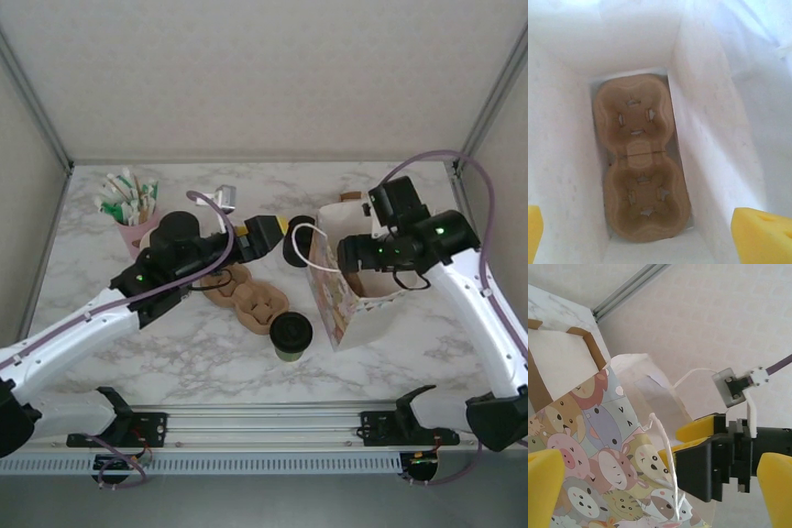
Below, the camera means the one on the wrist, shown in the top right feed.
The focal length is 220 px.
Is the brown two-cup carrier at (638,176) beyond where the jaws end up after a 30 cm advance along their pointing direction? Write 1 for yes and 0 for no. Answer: 0
